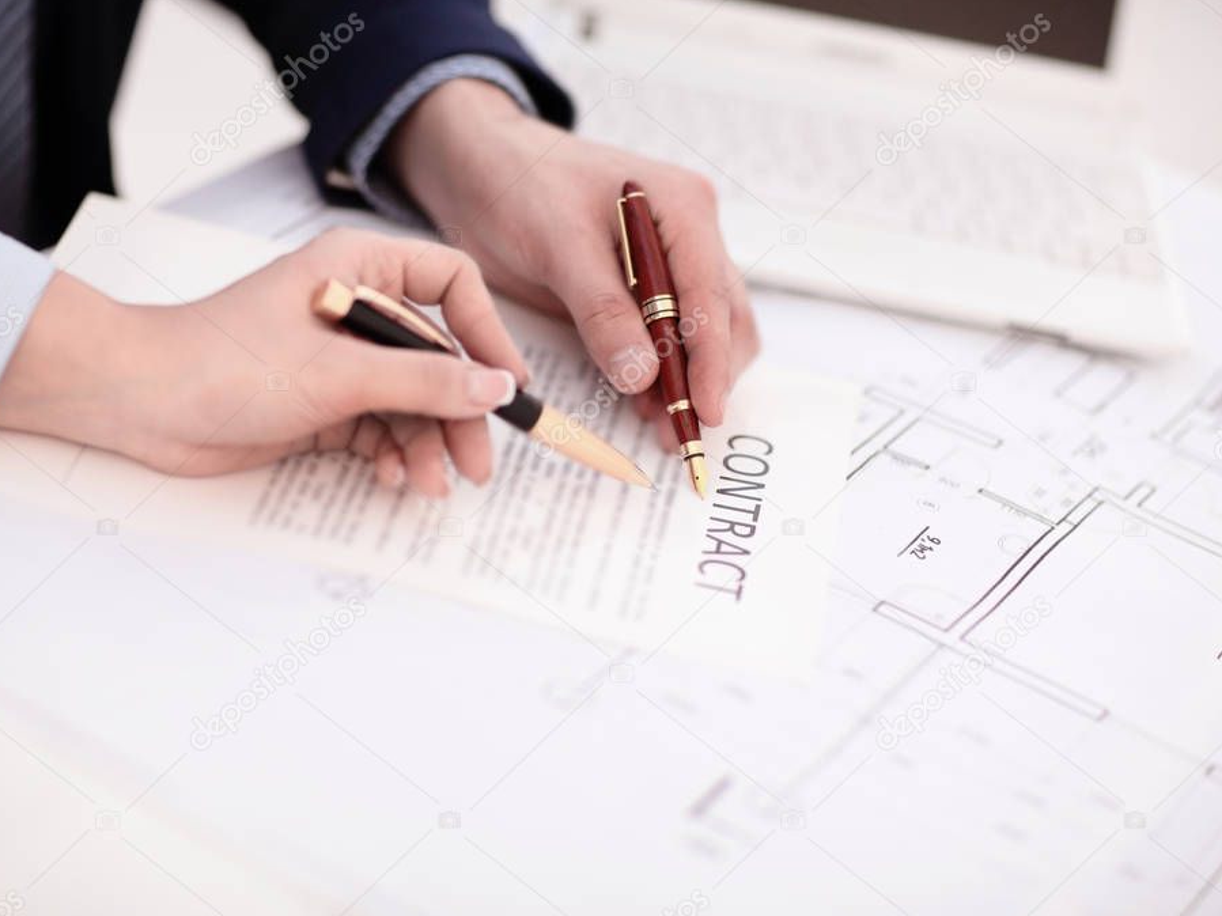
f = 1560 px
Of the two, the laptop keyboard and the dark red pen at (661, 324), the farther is the laptop keyboard.
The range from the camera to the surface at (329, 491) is 54.3cm.
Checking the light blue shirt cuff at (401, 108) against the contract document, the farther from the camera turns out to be the light blue shirt cuff.
